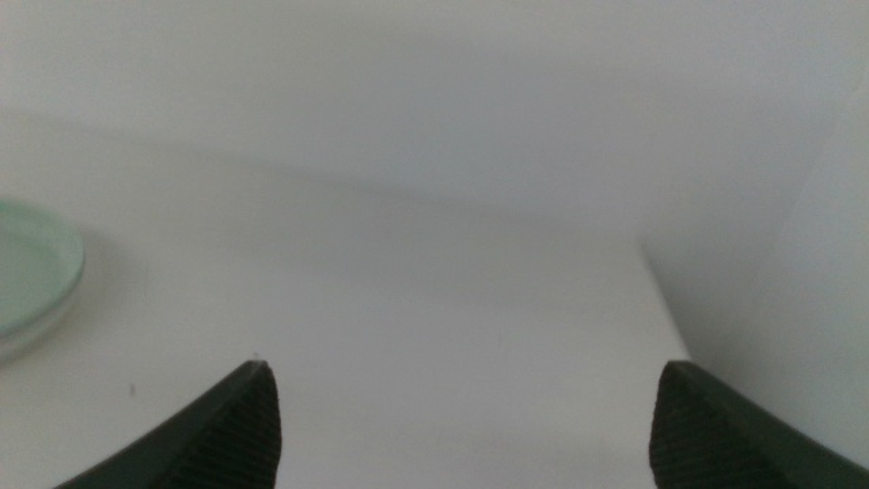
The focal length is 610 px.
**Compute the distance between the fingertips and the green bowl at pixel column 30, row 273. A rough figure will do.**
0.39m.

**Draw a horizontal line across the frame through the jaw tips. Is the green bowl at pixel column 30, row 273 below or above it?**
Above.

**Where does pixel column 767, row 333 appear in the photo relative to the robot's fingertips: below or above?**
Above.

